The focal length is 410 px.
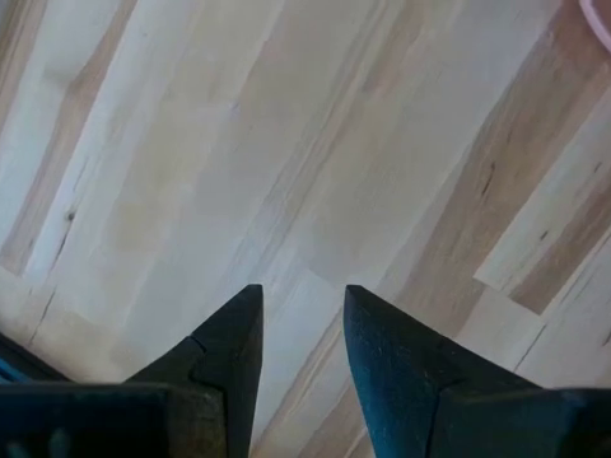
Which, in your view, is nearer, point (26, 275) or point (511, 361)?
point (511, 361)

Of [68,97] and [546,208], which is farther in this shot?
[68,97]

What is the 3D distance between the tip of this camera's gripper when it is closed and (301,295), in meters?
0.161

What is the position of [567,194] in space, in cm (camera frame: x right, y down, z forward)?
(14.6, -2.0, 24.3)

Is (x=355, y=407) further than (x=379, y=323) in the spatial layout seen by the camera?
Yes

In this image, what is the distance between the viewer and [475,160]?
24.6cm

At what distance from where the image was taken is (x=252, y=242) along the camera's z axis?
0.268 m

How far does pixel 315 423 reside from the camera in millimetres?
281

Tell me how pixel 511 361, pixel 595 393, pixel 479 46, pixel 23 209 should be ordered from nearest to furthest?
pixel 595 393 → pixel 479 46 → pixel 511 361 → pixel 23 209

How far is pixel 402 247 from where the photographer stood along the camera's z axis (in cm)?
25.8

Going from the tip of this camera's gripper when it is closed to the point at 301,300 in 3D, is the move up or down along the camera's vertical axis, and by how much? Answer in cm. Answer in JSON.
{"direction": "down", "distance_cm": 2.7}

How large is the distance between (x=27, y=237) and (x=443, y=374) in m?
0.319

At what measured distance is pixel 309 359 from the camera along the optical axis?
0.275 metres

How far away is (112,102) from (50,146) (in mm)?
58

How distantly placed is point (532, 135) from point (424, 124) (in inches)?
2.31

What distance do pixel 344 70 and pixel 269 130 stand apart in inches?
2.23

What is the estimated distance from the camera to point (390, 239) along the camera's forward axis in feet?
0.846

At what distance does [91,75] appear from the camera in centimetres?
26.5

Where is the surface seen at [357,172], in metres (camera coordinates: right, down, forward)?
(0.031, -0.034, 0.255)

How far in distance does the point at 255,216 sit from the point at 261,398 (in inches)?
5.00

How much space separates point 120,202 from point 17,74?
11.6 cm

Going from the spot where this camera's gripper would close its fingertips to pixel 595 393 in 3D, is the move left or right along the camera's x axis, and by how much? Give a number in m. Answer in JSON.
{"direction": "right", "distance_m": 0.025}

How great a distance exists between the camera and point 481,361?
0.069 metres

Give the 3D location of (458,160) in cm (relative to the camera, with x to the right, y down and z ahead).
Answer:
(8.8, -3.9, 24.7)

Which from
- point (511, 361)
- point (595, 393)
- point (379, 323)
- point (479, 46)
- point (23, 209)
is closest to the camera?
point (595, 393)

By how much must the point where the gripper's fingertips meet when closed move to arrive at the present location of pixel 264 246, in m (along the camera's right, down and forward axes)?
(-0.028, -0.009, 0.158)

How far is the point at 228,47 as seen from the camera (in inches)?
9.95
